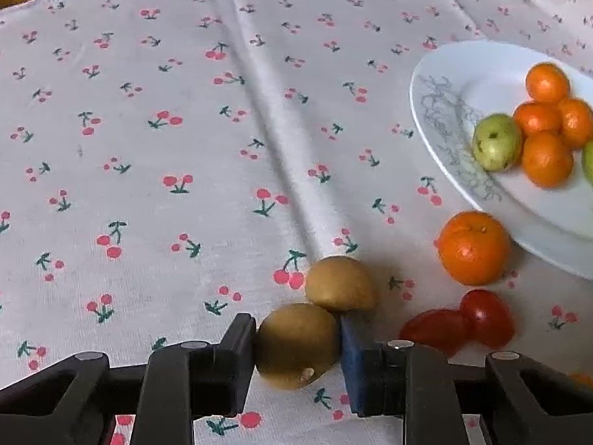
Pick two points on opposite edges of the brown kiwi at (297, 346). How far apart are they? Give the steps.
True size ≈ 2.7 cm
Edge pixels: (297, 303), (297, 389)
Size in pixels = 389 - 303 = 86 px
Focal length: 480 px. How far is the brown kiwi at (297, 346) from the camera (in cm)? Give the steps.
Depth = focal length * true size / size in pixels = 480 * 2.7 / 86 = 15.1 cm
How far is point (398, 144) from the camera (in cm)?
25.4
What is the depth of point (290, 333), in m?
0.139
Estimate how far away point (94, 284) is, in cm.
17.8
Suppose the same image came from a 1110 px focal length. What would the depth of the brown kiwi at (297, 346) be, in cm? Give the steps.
Depth = focal length * true size / size in pixels = 1110 * 2.7 / 86 = 34.8 cm
